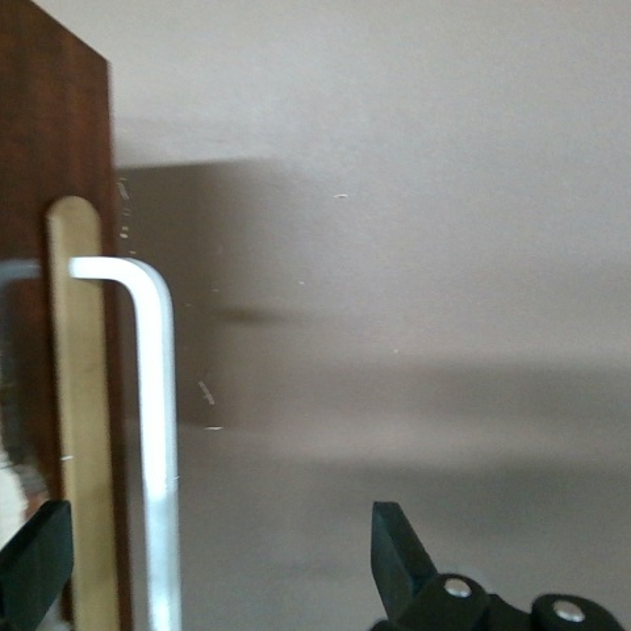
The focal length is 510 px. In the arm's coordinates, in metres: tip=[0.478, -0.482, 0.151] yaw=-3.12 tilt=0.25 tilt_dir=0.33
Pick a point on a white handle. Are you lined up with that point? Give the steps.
White handle: at (141, 279)
Spot straight below the gripper: (299, 379)
Gap right in the image: about -0.030 m
Gap up in the image: about 0.075 m
Image right, in the arm's axes = (cos(yaw), sin(yaw)) = (cos(-3.12), sin(-3.12)) = (-1.000, -0.022)
Image up, in the arm's axes = (-sin(yaw), cos(yaw)) = (0.022, -1.000)
Move = gap right * image right + gap up * image up = -0.030 * (-1.000, -0.022) + 0.075 * (0.022, -1.000) = (0.032, -0.074) m
Goal = tip + move = (0.478, -0.482) + (0.032, -0.074) = (0.510, -0.556) m
Distance to move = sqrt(0.032^2 + (-0.074)^2) = 0.081 m
Lined up (within 0.02 m)? 0.081 >= 0.02, so no
